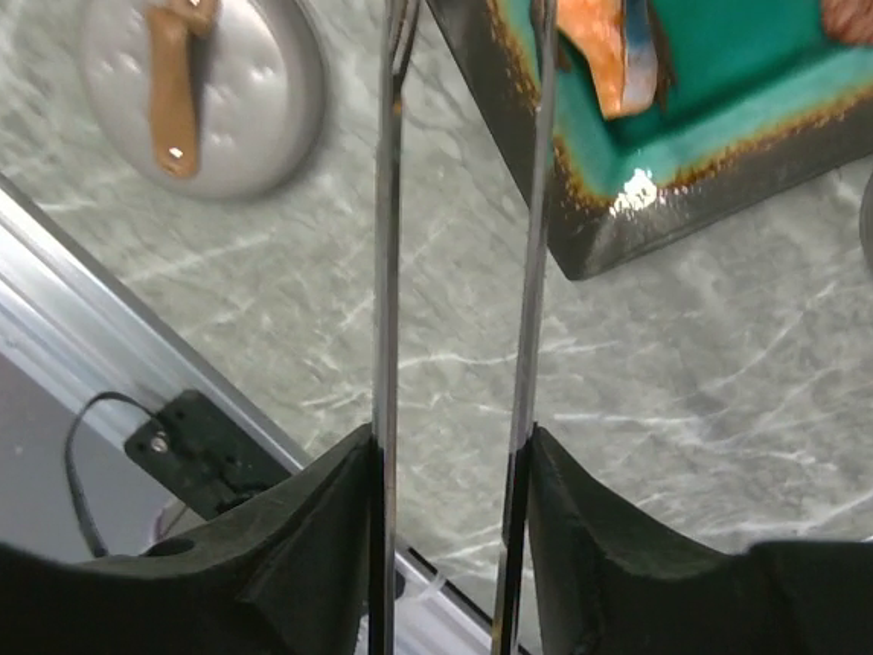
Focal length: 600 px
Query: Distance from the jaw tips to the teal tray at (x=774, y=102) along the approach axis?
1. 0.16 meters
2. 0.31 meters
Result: 1
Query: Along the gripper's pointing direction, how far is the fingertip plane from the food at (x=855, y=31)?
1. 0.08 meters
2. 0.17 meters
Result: 2
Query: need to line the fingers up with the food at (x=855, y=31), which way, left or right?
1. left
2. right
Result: 2
